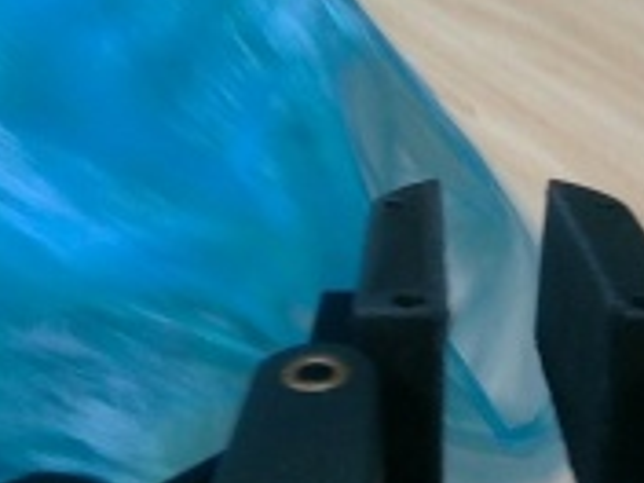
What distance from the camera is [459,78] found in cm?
40.1

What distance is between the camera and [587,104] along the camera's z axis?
0.387 metres

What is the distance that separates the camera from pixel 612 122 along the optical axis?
1.247ft

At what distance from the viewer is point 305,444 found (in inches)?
2.44

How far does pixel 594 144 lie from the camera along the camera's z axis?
374 millimetres

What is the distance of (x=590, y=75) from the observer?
0.397m

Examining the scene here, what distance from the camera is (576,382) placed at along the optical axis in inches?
3.28

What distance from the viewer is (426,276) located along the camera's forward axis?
8.0 centimetres

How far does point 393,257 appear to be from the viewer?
8.5 cm
